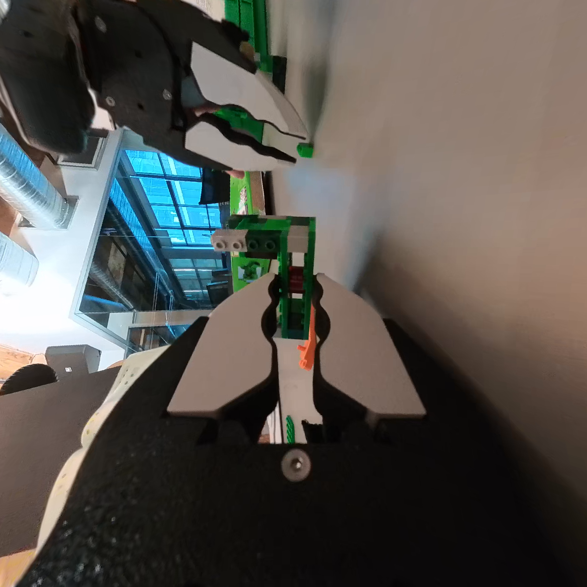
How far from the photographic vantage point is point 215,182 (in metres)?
1.433

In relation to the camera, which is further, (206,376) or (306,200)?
(306,200)

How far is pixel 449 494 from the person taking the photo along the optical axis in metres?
0.045

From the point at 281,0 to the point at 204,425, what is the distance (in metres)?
0.507

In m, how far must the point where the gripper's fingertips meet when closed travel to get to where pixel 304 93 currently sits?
0.203

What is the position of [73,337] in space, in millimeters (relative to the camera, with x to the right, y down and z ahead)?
(-2612, 529, 2929)

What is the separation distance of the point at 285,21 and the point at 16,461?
0.797 meters

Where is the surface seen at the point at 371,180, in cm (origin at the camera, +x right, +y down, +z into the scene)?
(3.9, -5.6, 12.2)

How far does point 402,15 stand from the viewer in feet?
0.320

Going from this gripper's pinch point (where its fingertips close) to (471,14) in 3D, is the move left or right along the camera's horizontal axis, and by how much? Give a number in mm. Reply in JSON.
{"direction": "right", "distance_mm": 50}

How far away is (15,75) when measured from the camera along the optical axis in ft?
0.331

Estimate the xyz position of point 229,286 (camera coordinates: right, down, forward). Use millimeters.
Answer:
(-1140, -127, 4361)

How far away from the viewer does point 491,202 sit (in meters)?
0.065

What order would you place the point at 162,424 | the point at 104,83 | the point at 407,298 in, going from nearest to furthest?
the point at 162,424 → the point at 407,298 → the point at 104,83

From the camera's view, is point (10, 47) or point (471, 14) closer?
point (471, 14)

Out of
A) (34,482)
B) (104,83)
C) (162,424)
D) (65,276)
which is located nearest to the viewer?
(162,424)

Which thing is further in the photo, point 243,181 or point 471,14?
point 243,181

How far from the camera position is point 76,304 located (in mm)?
2522

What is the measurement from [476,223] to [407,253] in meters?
0.029

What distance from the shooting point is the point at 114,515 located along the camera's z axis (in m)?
0.043

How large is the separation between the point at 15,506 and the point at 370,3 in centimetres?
69.8

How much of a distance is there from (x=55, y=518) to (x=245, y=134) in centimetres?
53.8

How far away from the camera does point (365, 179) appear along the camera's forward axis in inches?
5.04

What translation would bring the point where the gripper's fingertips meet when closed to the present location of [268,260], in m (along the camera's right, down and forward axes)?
(-0.050, -0.057, 0.341)

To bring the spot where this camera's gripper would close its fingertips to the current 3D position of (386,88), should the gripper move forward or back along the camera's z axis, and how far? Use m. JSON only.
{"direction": "back", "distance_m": 0.036}

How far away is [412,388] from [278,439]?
16.65 inches

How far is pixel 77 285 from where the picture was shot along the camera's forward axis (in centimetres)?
256.0
